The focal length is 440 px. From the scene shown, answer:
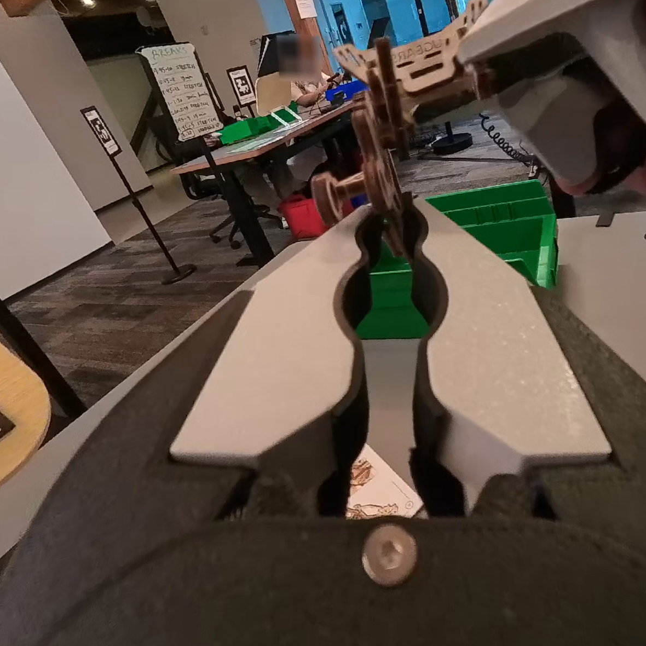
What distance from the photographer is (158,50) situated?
1.51 meters

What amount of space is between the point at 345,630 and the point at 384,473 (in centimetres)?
36.3

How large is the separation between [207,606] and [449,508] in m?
0.33

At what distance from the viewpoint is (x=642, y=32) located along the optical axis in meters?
0.10

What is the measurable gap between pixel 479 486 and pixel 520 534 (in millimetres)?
21

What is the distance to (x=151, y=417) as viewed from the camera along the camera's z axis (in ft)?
0.25

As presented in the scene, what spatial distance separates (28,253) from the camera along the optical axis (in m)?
4.38

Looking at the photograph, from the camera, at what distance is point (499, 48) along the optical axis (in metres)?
0.10

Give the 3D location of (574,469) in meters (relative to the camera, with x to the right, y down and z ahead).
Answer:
(0.036, 0.020, 0.061)

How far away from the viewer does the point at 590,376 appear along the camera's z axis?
2.77 inches

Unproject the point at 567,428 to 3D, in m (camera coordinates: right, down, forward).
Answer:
(0.038, 0.015, 0.065)

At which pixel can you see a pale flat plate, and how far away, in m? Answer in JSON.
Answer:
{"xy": [422, 64], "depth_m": 0.113}

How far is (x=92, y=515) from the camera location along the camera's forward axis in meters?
0.07

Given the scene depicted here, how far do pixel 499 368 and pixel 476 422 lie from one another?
0.040 feet

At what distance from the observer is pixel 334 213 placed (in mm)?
115
